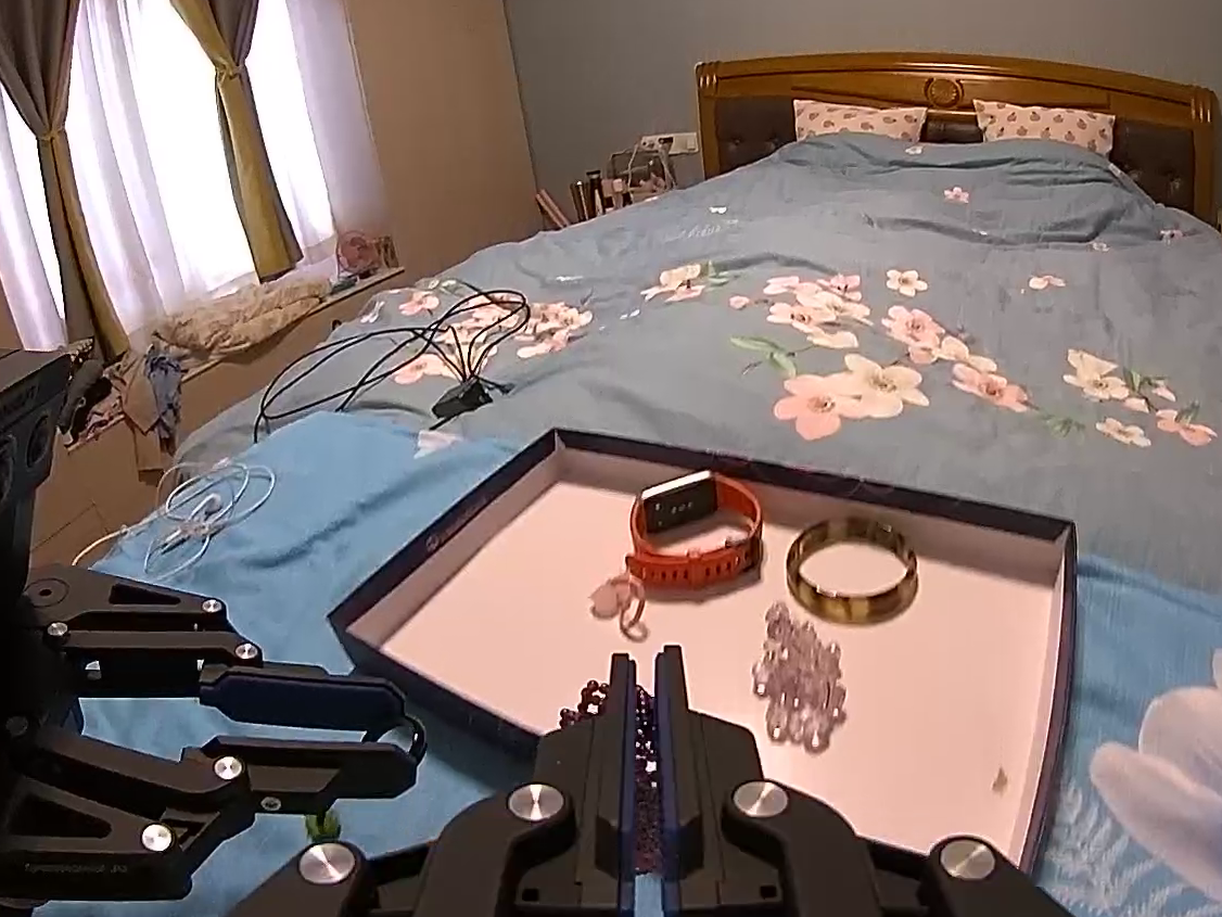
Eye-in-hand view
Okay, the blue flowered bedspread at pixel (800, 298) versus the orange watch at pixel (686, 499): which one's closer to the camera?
orange watch
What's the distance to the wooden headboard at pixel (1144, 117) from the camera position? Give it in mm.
1274
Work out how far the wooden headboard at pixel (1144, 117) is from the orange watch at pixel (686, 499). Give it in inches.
82.0
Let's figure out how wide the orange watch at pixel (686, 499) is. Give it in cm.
6.7
